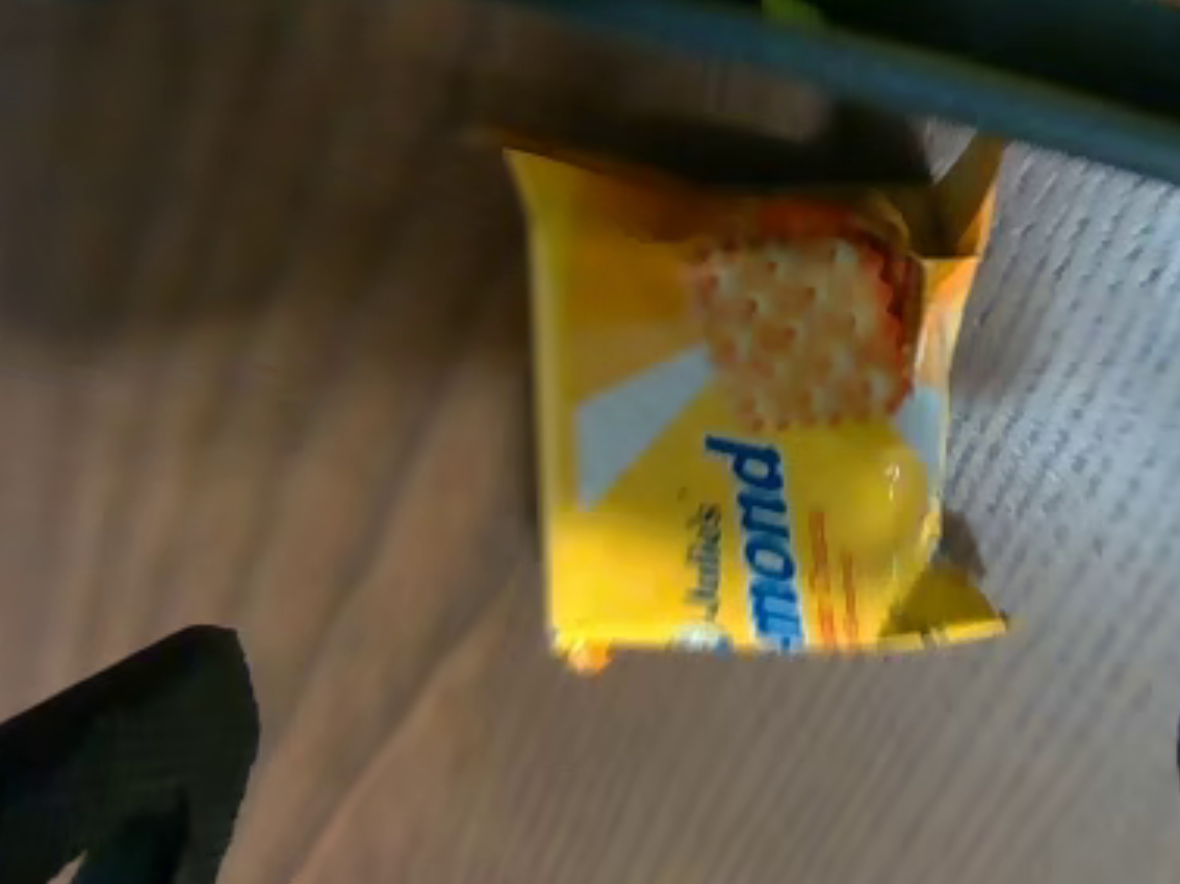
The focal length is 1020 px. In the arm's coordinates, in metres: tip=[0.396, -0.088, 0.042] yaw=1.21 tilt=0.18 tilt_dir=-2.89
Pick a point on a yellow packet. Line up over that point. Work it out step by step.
Yellow packet: pixel (747, 310)
Where the gripper would land: (725, 547)
Offset right in the picture ≈ 0.002 m
Offset up in the picture ≈ 0.029 m
Picture right, in the arm's axes = (cos(yaw), sin(yaw)) = (cos(1.21), sin(1.21)) = (0.353, 0.936)
Picture up, in the arm's axes = (-sin(yaw), cos(yaw)) = (-0.936, 0.353)
Move = offset right × picture right + offset up × picture up = 0.002 × (0.353, 0.936) + 0.029 × (-0.936, 0.353) = (-0.026, 0.012) m
Target = tip + move = (0.396, -0.088) + (-0.026, 0.012) = (0.370, -0.076) m
Length of the move = √((-0.026)² + 0.012²) = 0.029 m
Lined up before moving (within 0.02 m)? 0.029 ≥ 0.02, so no
